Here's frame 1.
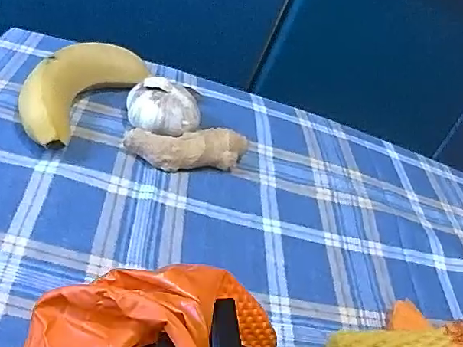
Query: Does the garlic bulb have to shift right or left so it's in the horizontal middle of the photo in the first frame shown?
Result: Right.
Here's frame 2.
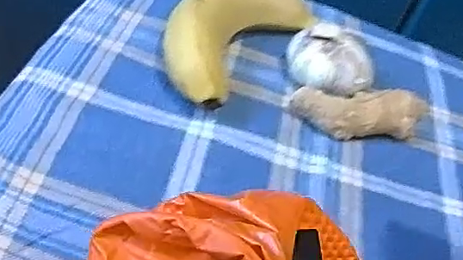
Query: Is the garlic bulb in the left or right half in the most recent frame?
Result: Right.
